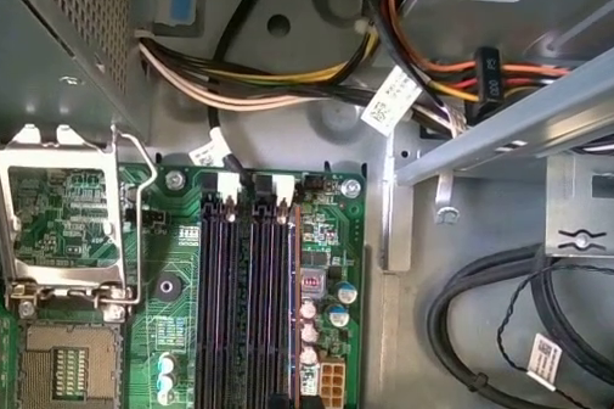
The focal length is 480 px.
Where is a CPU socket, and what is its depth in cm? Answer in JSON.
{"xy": [68, 379], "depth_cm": 19.3}
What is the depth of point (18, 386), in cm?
19.0
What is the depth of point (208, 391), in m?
0.191
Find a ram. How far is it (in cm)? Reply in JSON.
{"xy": [297, 317], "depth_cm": 19.0}
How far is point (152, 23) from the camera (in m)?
0.201
